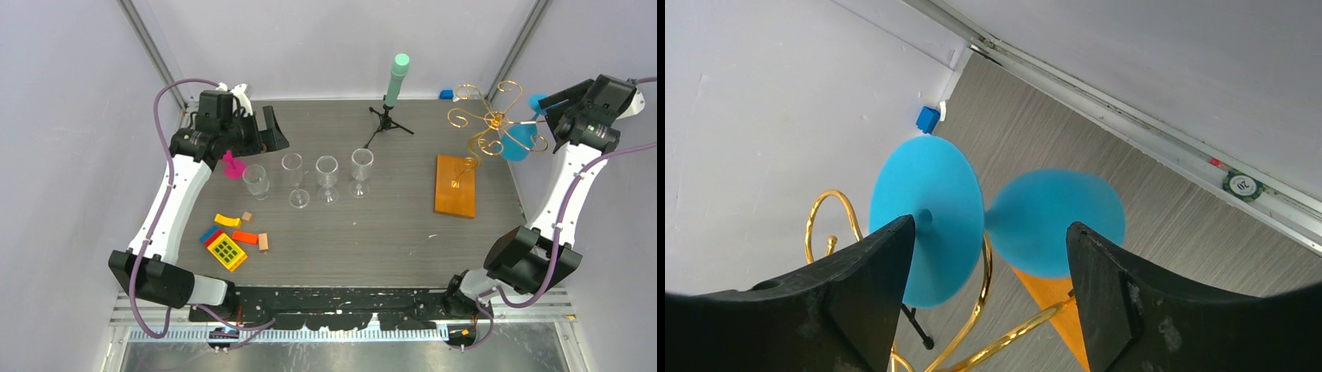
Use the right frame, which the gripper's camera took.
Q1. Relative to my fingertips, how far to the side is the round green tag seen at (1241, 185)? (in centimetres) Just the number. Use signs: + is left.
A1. -29.3

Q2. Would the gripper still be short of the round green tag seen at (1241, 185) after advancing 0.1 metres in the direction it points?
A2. Yes

